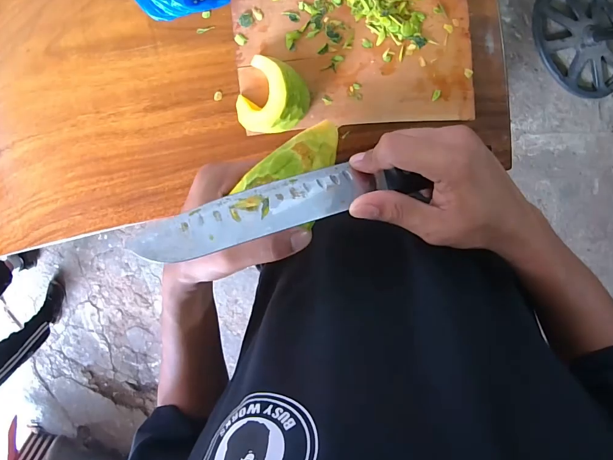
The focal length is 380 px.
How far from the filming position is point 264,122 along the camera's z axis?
1.692 feet

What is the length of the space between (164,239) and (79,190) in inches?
22.77

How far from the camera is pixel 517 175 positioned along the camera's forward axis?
131.9cm

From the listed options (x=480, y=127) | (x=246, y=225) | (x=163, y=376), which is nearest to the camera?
(x=246, y=225)

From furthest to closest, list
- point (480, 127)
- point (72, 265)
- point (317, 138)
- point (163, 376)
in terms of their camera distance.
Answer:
1. point (72, 265)
2. point (480, 127)
3. point (163, 376)
4. point (317, 138)

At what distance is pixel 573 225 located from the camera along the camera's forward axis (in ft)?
4.53

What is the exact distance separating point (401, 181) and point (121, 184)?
55.4 cm

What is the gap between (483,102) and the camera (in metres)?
0.54

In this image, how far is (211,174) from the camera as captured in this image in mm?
269

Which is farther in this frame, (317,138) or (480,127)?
(480,127)

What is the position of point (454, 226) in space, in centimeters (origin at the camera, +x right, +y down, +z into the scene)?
(9.9, -0.4, 23.8)

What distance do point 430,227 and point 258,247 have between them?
0.12m

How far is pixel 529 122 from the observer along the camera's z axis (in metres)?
1.25

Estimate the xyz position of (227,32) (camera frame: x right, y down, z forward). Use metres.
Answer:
(-0.128, -0.314, 0.528)

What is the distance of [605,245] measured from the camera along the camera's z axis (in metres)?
1.39

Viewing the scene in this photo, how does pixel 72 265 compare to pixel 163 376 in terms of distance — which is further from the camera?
pixel 72 265

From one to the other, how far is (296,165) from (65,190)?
623 mm

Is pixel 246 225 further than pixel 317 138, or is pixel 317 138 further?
pixel 317 138

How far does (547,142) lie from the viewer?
49.65 inches

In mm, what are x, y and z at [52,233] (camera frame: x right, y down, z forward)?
(-550, -4, 679)

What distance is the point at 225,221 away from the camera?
0.23 meters

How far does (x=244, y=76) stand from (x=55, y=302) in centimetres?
187.7

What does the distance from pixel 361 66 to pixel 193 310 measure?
418 millimetres
